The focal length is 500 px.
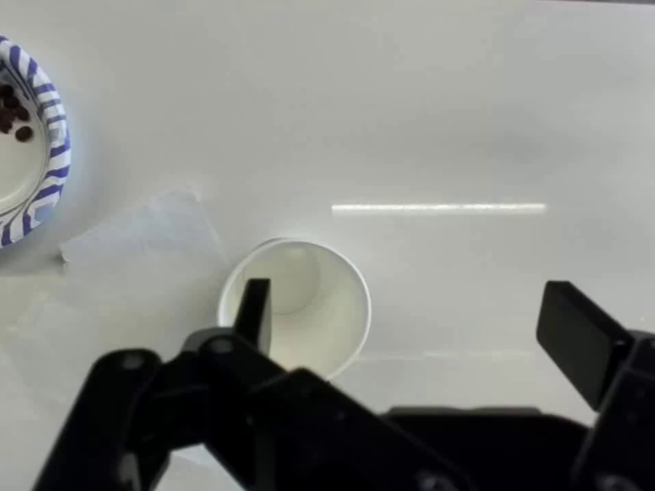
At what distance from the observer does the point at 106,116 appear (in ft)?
1.17

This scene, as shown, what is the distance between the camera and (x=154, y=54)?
0.36m

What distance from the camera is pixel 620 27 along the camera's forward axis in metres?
0.40

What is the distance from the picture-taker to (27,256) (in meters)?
0.36

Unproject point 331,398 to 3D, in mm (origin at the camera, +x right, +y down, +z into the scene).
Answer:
(1, 28, 90)

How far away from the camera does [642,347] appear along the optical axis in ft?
0.39

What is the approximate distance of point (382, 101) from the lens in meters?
0.39

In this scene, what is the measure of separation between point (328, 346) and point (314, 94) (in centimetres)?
18.8

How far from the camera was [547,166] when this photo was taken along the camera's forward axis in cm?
41.3

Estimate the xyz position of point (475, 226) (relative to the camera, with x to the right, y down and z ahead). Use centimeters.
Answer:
(12.0, -1.6, 41.2)

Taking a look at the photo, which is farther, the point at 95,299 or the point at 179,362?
the point at 95,299

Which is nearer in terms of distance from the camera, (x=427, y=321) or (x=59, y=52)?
(x=59, y=52)

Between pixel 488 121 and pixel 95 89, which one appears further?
pixel 488 121

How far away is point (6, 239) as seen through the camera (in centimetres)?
32.3

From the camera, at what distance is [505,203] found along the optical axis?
0.41m

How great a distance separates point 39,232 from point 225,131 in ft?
0.51

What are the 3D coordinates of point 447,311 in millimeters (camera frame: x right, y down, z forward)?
(99, 55, 420)

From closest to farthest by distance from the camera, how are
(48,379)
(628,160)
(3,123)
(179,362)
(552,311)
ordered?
(179,362) < (552,311) < (3,123) < (48,379) < (628,160)

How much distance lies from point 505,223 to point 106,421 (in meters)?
0.38

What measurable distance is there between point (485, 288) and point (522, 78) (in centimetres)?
17.0

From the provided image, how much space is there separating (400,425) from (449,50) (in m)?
0.36

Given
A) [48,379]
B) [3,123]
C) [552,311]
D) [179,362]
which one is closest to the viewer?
[179,362]

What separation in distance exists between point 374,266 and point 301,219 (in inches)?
2.77
